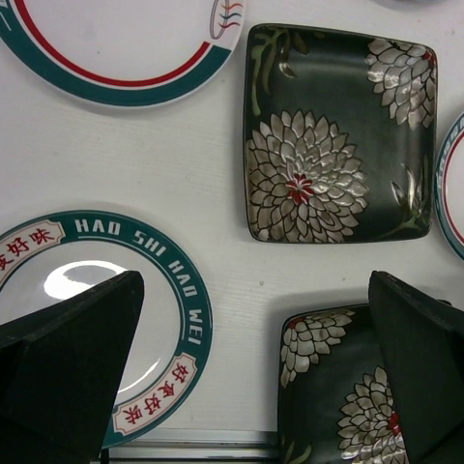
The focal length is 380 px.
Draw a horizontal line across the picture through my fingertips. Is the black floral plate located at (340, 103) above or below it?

The black floral plate located at (340, 103) appears above the fingertips in the picture.

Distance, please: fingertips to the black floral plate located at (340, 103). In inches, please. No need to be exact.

10 in, roughly.

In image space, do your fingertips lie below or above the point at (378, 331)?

In the picture, the fingertips are above the point at (378, 331).

